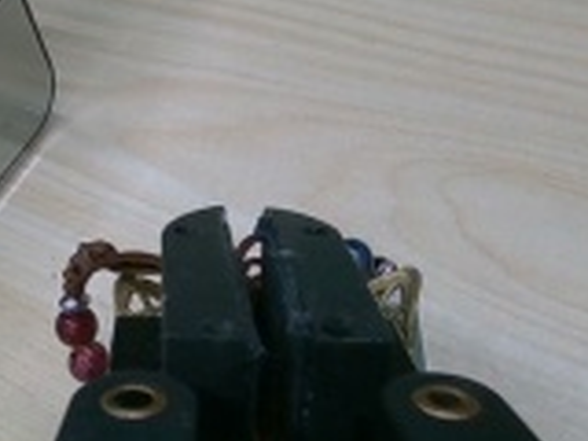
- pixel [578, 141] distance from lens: 20 cm
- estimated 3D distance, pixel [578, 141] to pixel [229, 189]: 9 cm
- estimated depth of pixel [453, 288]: 18 cm
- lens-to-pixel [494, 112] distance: 21 cm
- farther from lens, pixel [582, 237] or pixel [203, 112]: pixel [203, 112]
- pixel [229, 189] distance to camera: 21 cm
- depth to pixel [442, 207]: 20 cm
